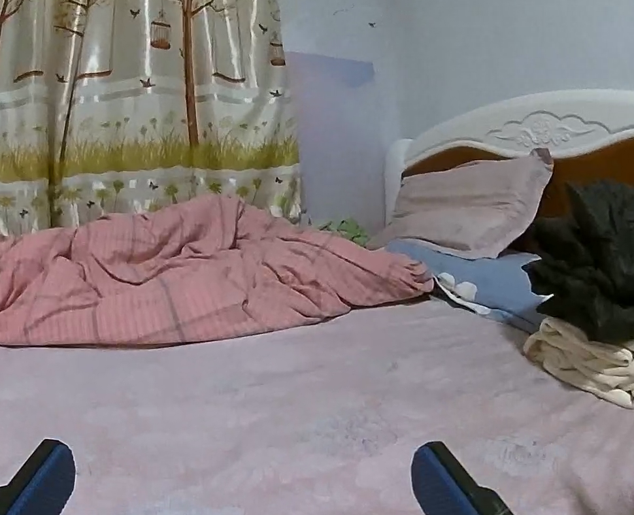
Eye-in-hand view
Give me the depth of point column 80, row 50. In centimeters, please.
105.0 centimetres
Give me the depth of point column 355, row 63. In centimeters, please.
154.1 centimetres
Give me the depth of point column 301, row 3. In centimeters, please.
142.6 centimetres
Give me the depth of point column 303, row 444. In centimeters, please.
28.6 centimetres
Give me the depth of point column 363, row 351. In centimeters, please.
50.7 centimetres
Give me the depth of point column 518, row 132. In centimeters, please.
103.8 centimetres
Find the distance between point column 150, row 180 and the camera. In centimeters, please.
111.6 centimetres
